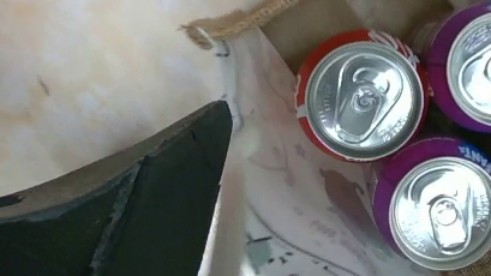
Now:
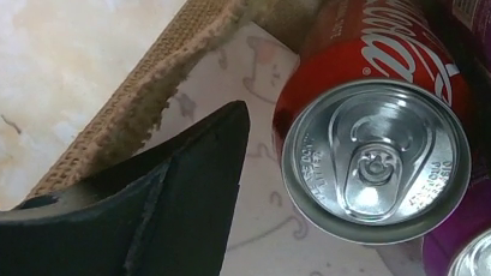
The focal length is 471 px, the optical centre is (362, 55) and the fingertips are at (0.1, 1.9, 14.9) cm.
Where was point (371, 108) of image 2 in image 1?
[369, 62]
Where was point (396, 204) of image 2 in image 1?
[370, 132]
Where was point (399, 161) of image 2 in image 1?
[379, 100]
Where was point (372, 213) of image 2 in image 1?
[354, 134]
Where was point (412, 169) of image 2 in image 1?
[385, 108]
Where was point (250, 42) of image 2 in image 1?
[267, 51]
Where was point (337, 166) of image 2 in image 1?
[340, 96]
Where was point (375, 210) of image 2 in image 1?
[356, 133]
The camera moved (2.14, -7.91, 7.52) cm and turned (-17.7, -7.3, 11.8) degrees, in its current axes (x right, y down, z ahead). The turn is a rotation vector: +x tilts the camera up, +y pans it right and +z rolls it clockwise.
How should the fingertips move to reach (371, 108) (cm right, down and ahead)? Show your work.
Same point in image 1: (369, 62)
Lens distortion: small
Without the rotation = (369, 62) rotated by (17.7, 7.3, -11.8) degrees = (417, -96)
Parallax in y = -96 − 108 = -204 px
Pixels from centre = -96 − 55 = -151 px
Depth = (focal length × move down − pixels from centre × move ahead) / parallax = (471 × (-7.91) − (-151) × 7.52) / (-204) = (-3725.61 − (-1135.52)) / (-204) = -2590.09 / (-204) = 12.7 cm
Right of the camera = (x − centre x) × depth / focal length = (371 − 362) × 12.7 / 471 = 0.2 cm
Down from the camera = (y − centre y) × depth / focal length = (108 − 55) × 12.7 / 471 = 1.4 cm
From the fingertips = (right, down, depth) − fingertips = (0.2, 1.4, 12.7) − (0.1, 1.9, 14.9) = (0.1, -0.5, -2.2) cm
If I closed now, would that point be between the fingertips? no
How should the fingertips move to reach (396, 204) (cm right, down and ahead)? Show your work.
Same point in image 1: (370, 132)
Lens distortion: small
Without the rotation = (370, 132) rotated by (17.7, 7.3, -11.8) degrees = (431, -23)
Parallax in y = -23 − 204 = -227 px
Pixels from centre = -23 − 55 = -78 px
Depth = (focal length × move down − pixels from centre × move ahead) / parallax = (471 × (-7.91) − (-78) × 7.52) / (-227) = (-3725.61 − (-586.56)) / (-227) = -3139.05 / (-227) = 13.8 cm
Right of the camera = (x − centre x) × depth / focal length = (396 − 362) × 13.8 / 471 = 1.0 cm
Down from the camera = (y − centre y) × depth / focal length = (204 − 55) × 13.8 / 471 = 4.4 cm
From the fingertips = (right, down, depth) − fingertips = (1.0, 4.4, 13.8) − (0.1, 1.9, 14.9) = (0.9, 2.5, -1.1) cm
If I closed now, would that point be between the fingertips? maybe
